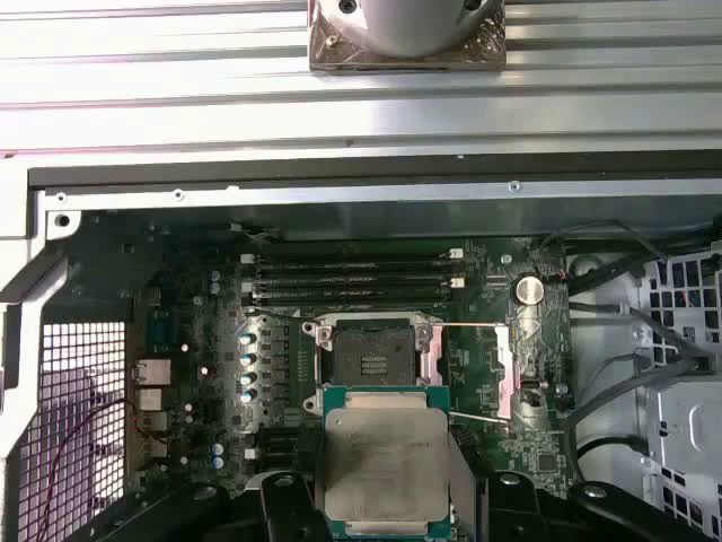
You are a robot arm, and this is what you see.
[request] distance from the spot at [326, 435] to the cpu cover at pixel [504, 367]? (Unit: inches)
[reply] Roughly 7.8 inches in a straight line.
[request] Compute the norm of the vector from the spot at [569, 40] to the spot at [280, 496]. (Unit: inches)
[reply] That's roughly 15.9 inches.
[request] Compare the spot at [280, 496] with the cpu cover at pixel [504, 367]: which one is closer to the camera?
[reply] The spot at [280, 496] is in front.
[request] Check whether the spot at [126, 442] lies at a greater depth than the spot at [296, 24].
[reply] Nope.
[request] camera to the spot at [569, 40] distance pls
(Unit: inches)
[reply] The depth is 14.2 inches.
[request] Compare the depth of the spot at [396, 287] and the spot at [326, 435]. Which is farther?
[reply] That's the spot at [396, 287].
